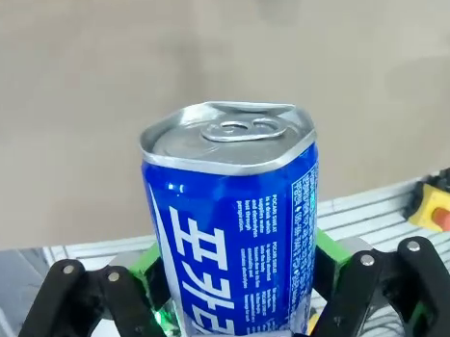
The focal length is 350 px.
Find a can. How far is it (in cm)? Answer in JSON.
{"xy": [233, 225], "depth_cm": 8.5}
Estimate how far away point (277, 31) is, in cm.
39.6
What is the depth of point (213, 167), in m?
0.084
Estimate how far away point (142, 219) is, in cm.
41.7
